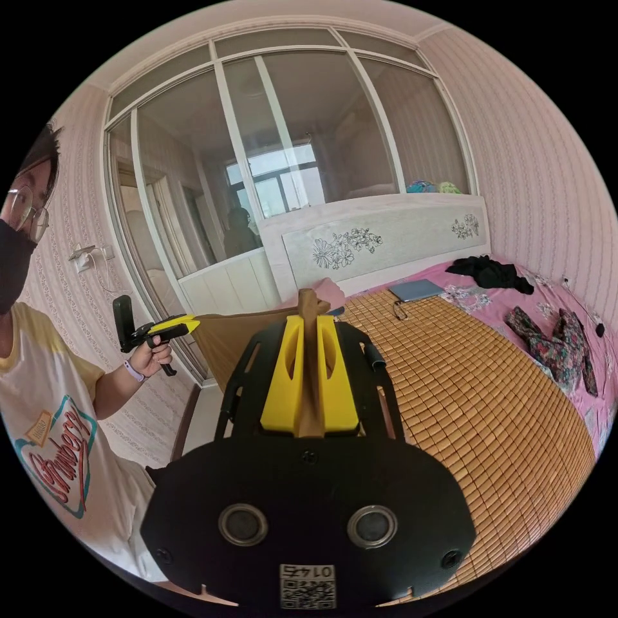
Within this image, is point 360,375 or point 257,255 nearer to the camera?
point 360,375

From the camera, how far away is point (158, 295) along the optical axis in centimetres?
111.7

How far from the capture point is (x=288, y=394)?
6.8 cm

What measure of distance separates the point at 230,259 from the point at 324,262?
0.559 metres

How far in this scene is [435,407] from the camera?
1.221 feet

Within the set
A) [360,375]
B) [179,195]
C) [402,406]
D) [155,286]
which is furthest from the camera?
[155,286]

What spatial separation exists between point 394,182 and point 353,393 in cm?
131.9

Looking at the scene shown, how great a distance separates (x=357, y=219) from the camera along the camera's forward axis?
87.4 cm

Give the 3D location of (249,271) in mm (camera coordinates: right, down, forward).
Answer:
(-353, -264, 1052)

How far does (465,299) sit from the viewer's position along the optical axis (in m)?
0.707

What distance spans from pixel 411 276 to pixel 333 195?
2.236 feet

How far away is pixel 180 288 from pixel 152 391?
2.282ft

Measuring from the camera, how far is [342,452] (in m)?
0.045

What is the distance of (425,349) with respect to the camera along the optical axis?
0.549 metres

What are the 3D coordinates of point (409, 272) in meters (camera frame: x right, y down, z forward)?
(0.639, -0.268, 1.017)

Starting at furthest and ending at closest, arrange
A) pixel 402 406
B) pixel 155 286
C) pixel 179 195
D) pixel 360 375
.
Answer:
pixel 155 286 → pixel 179 195 → pixel 402 406 → pixel 360 375

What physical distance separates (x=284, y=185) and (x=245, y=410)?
108.8 cm

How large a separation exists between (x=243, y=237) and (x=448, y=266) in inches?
53.89

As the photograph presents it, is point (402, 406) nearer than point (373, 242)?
Yes

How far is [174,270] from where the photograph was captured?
96.4 centimetres

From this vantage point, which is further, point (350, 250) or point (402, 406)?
point (350, 250)

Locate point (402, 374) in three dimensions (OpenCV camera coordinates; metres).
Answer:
(0.297, 0.183, 0.502)

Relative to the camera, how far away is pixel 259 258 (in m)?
1.022
